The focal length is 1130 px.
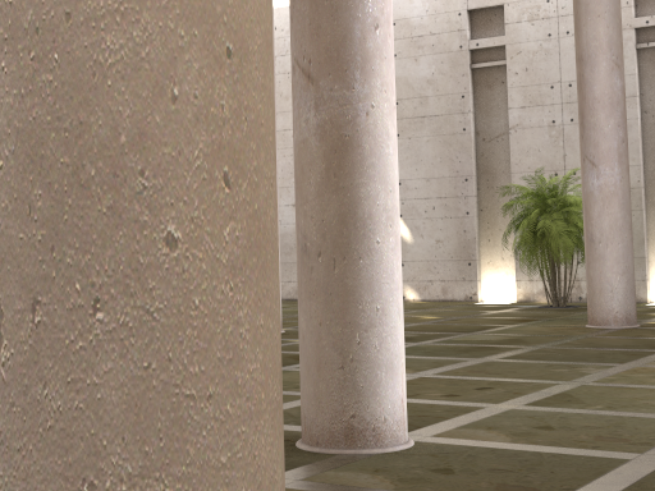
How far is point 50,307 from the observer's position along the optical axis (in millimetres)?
2097

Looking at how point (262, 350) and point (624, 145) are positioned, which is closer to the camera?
point (262, 350)

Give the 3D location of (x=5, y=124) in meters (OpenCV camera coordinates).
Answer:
(-0.61, -0.23, 2.11)

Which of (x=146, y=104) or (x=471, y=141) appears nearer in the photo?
(x=146, y=104)

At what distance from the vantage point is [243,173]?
2.29 meters

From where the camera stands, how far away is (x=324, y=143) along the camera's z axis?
8.37 meters

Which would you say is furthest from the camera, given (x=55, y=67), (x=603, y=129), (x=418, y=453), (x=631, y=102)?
(x=631, y=102)

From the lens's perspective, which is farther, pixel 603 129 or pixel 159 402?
pixel 603 129

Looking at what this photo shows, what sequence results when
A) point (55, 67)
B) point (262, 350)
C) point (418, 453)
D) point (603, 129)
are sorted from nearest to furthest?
point (55, 67), point (262, 350), point (418, 453), point (603, 129)

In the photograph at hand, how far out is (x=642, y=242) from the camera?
26510mm

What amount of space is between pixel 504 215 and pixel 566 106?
3.56 m

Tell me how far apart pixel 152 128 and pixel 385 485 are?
5.42 m

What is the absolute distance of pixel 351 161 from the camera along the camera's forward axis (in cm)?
833

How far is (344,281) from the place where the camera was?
8339mm

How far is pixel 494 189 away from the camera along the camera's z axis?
93.7 feet

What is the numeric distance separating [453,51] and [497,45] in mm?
1182

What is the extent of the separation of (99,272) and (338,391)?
20.8ft

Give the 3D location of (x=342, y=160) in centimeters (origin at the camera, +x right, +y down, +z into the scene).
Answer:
(11, -63, 833)

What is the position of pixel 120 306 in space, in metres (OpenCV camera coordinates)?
(-0.39, 0.11, 2.11)

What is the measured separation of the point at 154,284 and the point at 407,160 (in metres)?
27.7

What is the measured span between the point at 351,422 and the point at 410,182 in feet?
70.6

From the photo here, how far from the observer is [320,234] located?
27.6 feet

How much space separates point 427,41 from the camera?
95.9 ft
